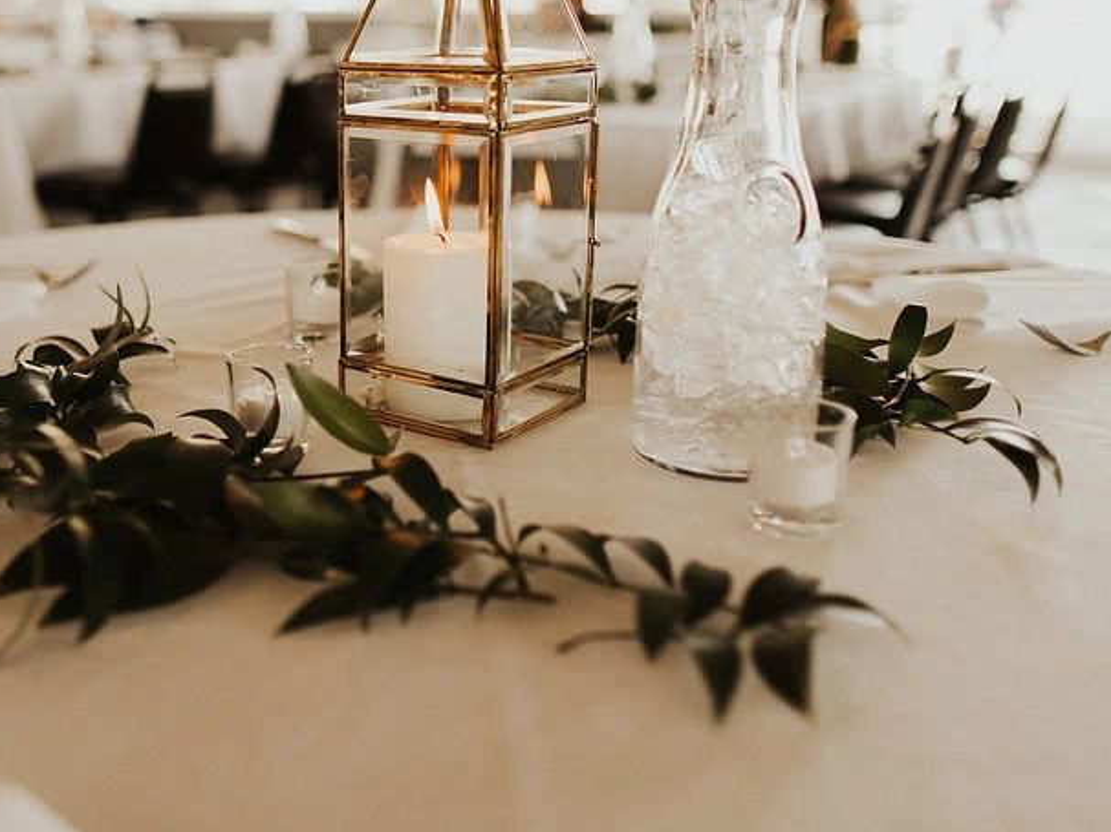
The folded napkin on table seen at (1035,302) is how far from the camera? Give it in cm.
97.9 cm
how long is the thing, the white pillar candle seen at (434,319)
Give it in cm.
9.3 cm
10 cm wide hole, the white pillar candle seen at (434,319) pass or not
yes
